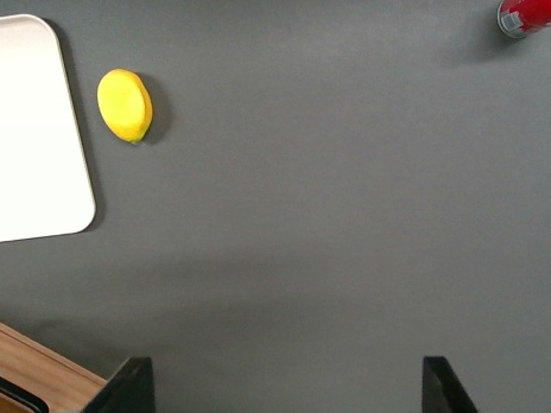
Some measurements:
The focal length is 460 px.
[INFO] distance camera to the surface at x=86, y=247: 63 cm.
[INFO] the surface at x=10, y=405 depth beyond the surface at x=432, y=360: 42 cm.
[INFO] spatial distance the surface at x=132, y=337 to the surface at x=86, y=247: 14 cm.
